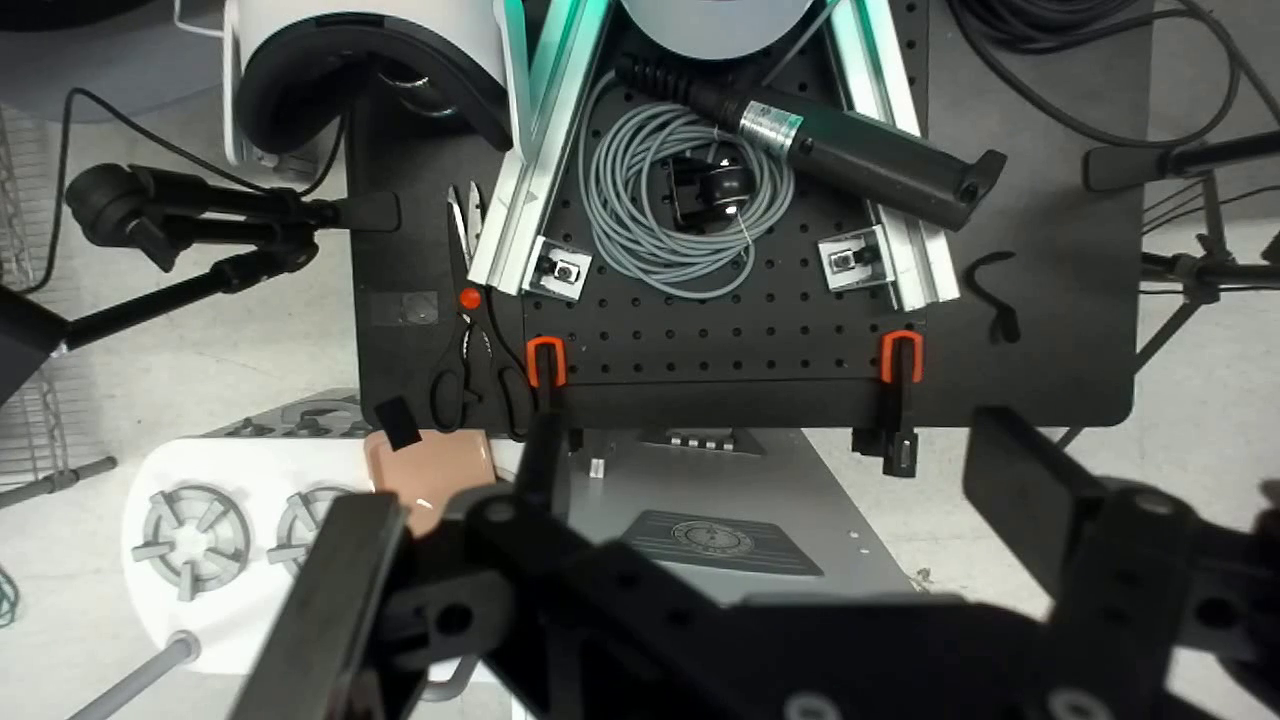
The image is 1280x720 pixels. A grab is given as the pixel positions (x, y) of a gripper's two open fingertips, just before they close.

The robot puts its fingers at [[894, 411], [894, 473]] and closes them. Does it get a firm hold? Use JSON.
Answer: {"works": false, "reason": "finger_hits_object"}

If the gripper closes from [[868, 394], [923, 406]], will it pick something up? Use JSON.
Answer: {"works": true}

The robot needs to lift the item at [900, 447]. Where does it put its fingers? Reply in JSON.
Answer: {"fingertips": [[870, 399], [918, 401]]}

